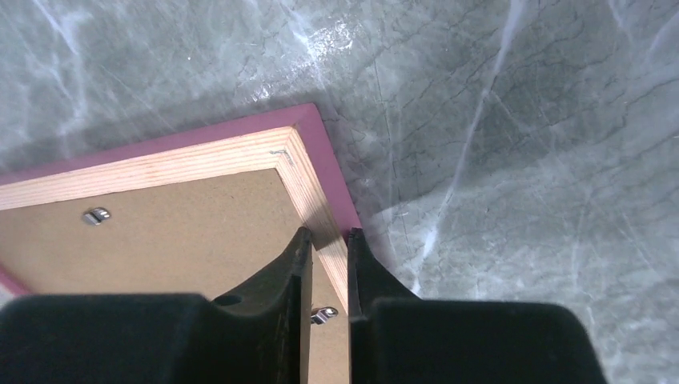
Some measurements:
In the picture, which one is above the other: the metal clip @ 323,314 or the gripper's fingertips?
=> the gripper's fingertips
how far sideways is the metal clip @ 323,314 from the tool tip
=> 0.7 cm left
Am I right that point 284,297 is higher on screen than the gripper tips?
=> no
